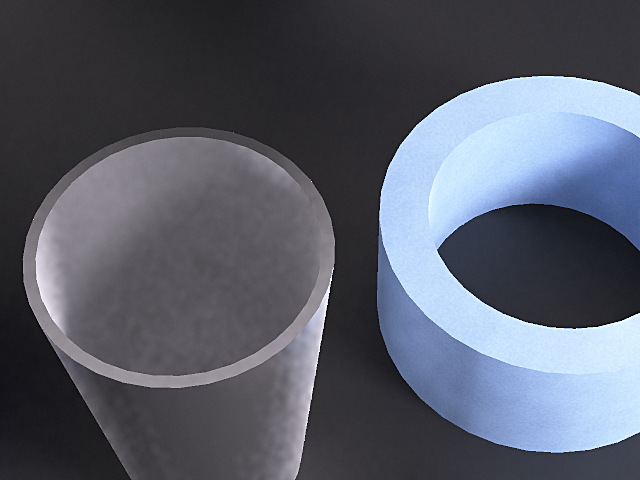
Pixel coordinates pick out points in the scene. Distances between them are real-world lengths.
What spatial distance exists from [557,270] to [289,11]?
5.63 inches

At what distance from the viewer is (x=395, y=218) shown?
40.9 cm

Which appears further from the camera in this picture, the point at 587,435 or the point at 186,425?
the point at 587,435

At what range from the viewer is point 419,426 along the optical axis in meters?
0.425

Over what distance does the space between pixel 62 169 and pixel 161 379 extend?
0.184 metres

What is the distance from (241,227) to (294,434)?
0.056 meters

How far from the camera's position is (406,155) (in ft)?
1.383

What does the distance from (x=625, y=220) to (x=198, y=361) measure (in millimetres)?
144

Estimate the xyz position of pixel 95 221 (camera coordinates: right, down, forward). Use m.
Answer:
(-0.057, -0.005, 0.359)

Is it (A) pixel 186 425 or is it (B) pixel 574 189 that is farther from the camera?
(B) pixel 574 189

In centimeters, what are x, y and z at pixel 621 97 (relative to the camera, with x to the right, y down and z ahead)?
(9.2, -4.3, 43.2)

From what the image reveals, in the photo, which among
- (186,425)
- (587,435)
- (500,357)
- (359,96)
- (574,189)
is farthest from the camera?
(359,96)

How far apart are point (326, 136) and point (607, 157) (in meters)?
0.099

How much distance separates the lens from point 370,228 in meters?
0.465

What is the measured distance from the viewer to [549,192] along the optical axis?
46.4cm

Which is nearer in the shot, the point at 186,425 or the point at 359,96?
the point at 186,425

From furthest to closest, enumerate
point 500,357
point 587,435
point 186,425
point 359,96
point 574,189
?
point 359,96, point 574,189, point 587,435, point 500,357, point 186,425

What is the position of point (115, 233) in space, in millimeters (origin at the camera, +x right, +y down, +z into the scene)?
(-53, -2, 368)

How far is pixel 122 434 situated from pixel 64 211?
0.057 metres

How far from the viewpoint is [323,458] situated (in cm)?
42.0

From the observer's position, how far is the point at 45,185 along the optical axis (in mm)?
478

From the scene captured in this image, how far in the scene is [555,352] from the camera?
15.10 inches

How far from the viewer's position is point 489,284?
1.485 ft
